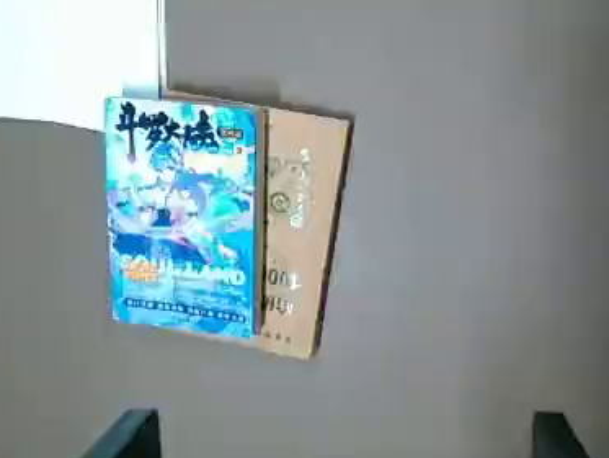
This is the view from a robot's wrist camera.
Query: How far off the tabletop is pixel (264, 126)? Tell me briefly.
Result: Pixel (264, 126) is 2.8 cm above the tabletop.
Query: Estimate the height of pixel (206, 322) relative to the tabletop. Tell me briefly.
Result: Relative to the tabletop, the height of pixel (206, 322) is 3.6 cm.
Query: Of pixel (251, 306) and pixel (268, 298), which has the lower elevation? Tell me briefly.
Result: Of pixel (251, 306) and pixel (268, 298), pixel (268, 298) is lower.
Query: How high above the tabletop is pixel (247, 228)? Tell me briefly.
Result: Pixel (247, 228) is 4.3 cm above the tabletop.
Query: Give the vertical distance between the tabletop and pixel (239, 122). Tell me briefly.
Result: Relative to the tabletop, the height of pixel (239, 122) is 4.3 cm.
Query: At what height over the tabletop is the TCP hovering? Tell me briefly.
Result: The tool tip's height over the tabletop is 42.6 cm.
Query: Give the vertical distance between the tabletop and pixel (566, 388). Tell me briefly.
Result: Pixel (566, 388) is 0.0 cm above the tabletop.
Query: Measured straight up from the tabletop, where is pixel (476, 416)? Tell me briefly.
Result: Pixel (476, 416) is 0.0 cm above the tabletop.
